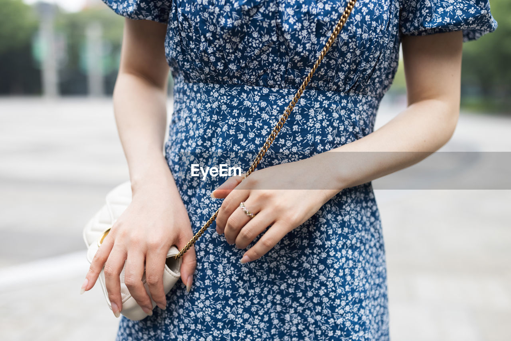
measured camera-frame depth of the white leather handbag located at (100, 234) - 83 cm
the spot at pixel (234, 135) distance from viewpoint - 81 cm
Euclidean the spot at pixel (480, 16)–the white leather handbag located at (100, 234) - 53 cm
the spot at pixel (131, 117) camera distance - 87 cm
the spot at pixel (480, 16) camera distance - 81 cm
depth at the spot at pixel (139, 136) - 86 cm
